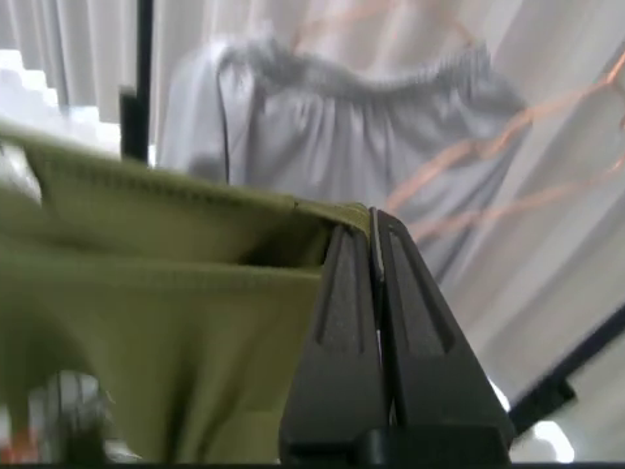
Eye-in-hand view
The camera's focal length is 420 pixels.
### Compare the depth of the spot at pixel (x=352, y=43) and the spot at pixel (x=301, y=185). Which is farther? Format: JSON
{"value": "spot at pixel (x=352, y=43)"}

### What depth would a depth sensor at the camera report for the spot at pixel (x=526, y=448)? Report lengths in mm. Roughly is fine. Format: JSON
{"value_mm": 1176}

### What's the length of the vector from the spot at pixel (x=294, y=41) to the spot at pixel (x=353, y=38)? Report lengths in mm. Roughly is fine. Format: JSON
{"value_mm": 180}

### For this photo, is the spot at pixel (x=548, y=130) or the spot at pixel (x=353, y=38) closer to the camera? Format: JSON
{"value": "spot at pixel (x=548, y=130)"}

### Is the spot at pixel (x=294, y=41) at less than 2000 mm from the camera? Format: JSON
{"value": true}

